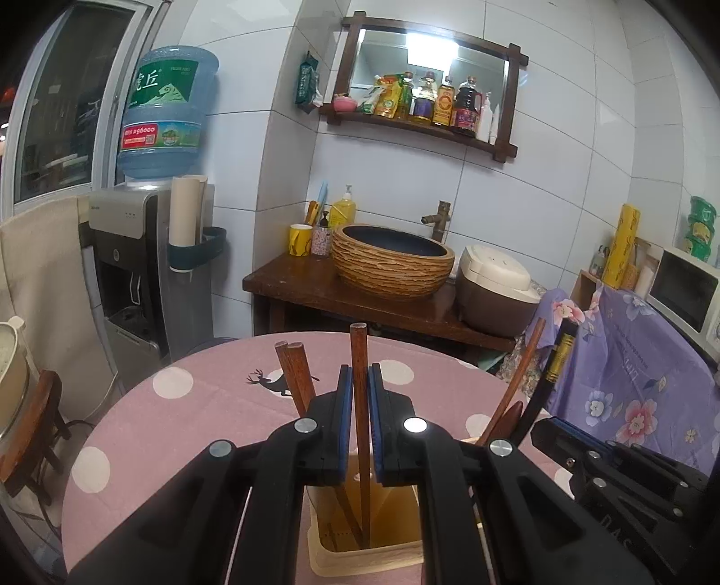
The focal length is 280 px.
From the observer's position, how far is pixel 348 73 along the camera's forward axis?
816 mm

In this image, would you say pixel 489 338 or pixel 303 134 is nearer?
pixel 489 338

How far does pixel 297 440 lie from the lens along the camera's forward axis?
0.072 meters

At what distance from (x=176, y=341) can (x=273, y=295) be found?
352mm

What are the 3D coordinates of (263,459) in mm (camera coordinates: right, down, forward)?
(-26, 43, 63)

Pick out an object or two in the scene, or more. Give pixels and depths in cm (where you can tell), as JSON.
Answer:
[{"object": "pink dotted round table", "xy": [180, 428], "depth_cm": 28.0}, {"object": "brown wooden chopstick", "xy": [359, 356], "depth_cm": 11.8}, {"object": "wooden spoon handle", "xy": [518, 378]}, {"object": "rice cooker", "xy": [495, 288], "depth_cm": 61.1}, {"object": "woven-look basin", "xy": [392, 259], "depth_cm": 68.2}, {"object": "water dispenser", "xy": [135, 252]}]

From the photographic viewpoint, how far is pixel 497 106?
0.790m

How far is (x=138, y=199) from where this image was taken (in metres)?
0.450

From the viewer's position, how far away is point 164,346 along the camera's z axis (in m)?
0.646

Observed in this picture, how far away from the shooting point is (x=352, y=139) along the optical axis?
3.128 feet

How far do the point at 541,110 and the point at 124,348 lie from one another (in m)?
1.790

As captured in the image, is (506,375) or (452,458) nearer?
(452,458)

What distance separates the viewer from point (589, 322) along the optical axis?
642 millimetres

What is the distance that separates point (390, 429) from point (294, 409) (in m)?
0.327

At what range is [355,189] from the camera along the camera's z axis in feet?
3.385

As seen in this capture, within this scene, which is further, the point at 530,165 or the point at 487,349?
the point at 530,165

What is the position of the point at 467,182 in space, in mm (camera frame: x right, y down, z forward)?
(418, -470, 952)

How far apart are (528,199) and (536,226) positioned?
12.2 cm
